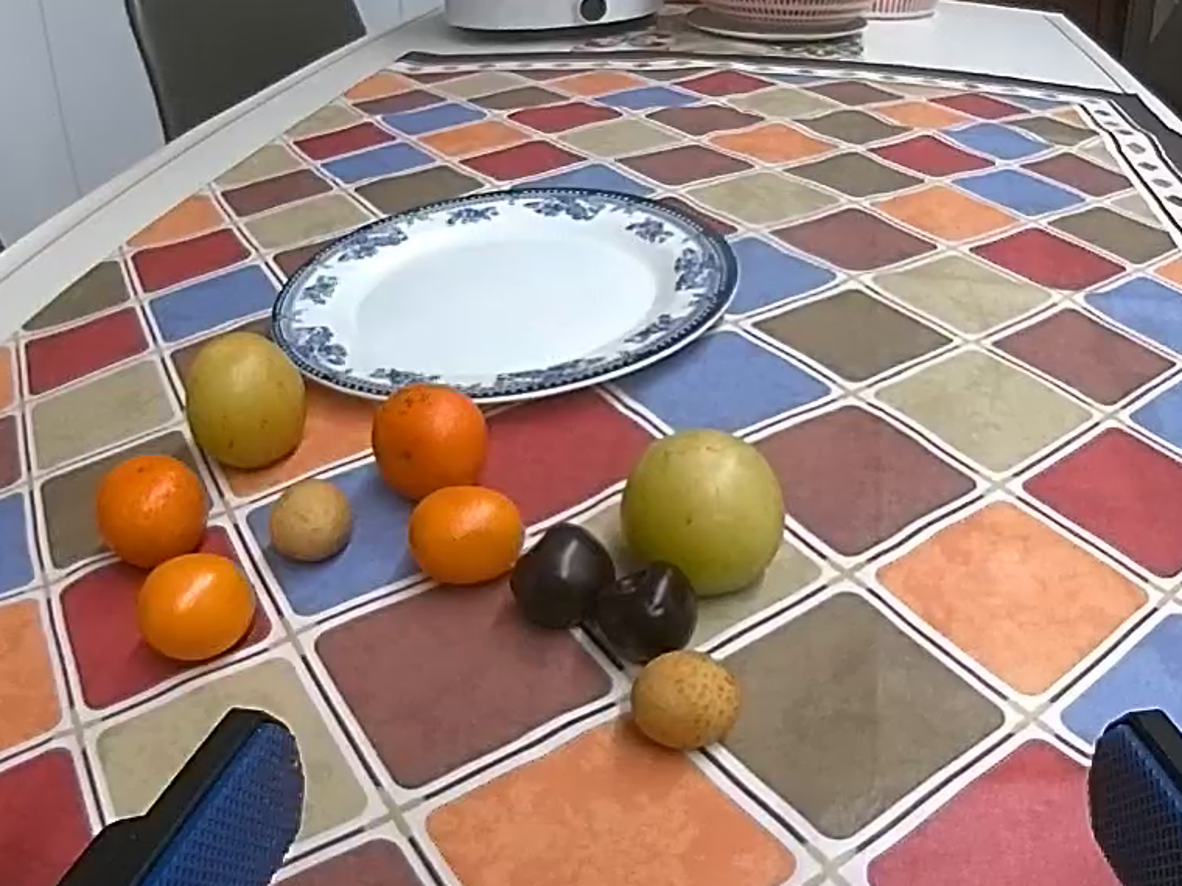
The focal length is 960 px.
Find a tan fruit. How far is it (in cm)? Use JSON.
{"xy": [681, 698], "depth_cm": 23.0}
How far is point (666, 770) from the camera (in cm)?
23.5
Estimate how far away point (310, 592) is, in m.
0.285
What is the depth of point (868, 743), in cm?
24.1
